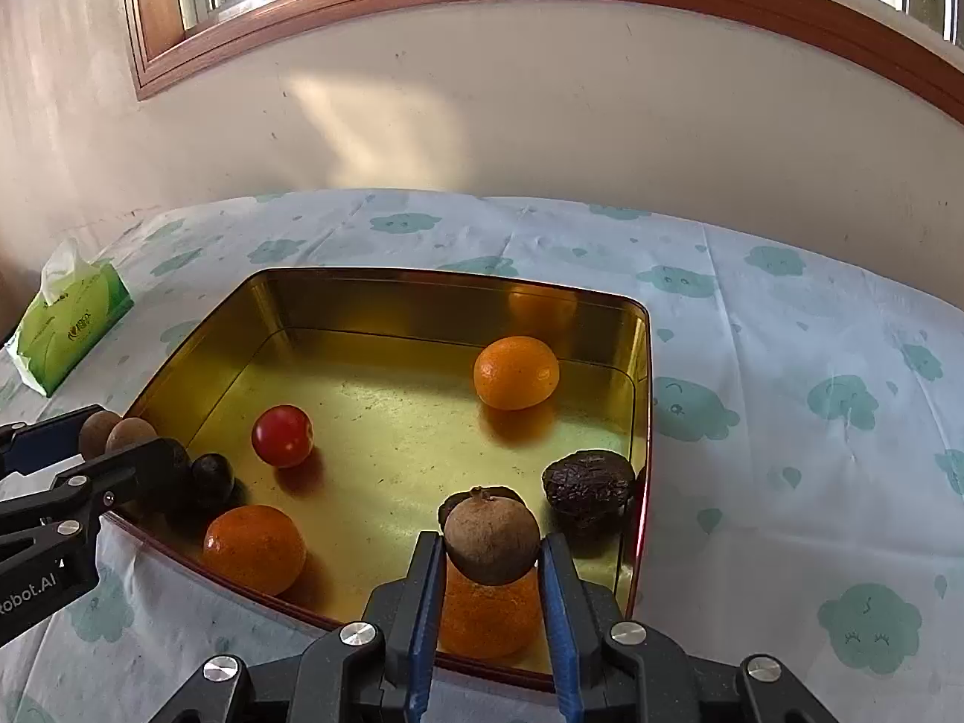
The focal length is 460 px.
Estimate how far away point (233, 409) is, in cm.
24.0
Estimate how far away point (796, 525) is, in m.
0.176
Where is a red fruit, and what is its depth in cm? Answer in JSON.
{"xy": [283, 439], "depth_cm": 19.7}
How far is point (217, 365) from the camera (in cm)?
23.7
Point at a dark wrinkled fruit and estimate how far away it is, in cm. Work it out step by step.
Pixel: (586, 487)
Edges: (575, 453), (606, 518)
Span in the image = √((606 − 575)² + (518 − 453)²) = 72 px
Actual span ≈ 2.9 cm
Distance = focal length × actual span ÷ span in the image = 460 × 2.9 ÷ 72 = 18.5 cm
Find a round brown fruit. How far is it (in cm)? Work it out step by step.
Pixel: (490, 534)
Edges: (443, 525), (537, 553)
Span in the image = √((537 − 443)² + (553 − 525)²) = 98 px
Actual span ≈ 2.4 cm
Distance = focal length × actual span ÷ span in the image = 460 × 2.4 ÷ 98 = 11.3 cm
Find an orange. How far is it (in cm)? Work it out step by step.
Pixel: (515, 372)
Edges: (473, 373), (558, 373)
Span in the image = 558 − 473 = 85 px
Actual span ≈ 4.0 cm
Distance = focal length × actual span ÷ span in the image = 460 × 4.0 ÷ 85 = 21.6 cm
